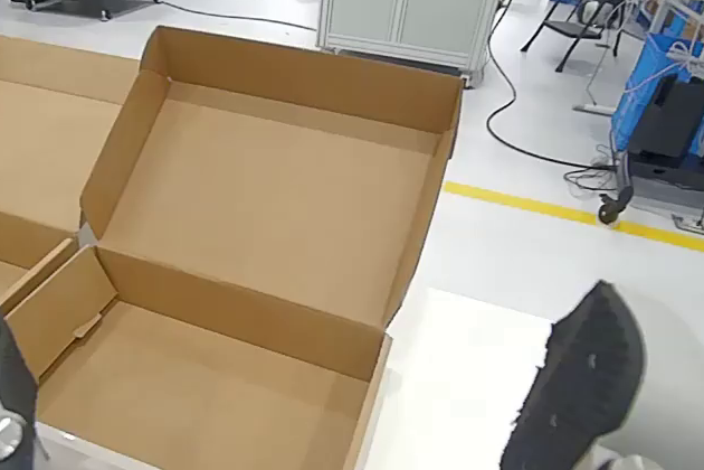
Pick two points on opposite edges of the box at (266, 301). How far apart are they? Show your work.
Physical size ≈ 30.7 cm
Edge pixels: (92, 248), (387, 338)
Size in pixels = √((387 - 92)² + (338 - 248)²) = 308 px
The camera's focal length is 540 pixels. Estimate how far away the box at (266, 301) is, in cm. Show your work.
Depth = focal length · physical size / size in pixels = 540 · 30.7 / 308 = 53.8 cm
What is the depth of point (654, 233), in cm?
167.3
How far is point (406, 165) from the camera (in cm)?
50.9
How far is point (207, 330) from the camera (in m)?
0.555
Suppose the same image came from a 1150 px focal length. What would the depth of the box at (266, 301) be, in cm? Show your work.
Depth = focal length · physical size / size in pixels = 1150 · 30.7 / 308 = 114.6 cm
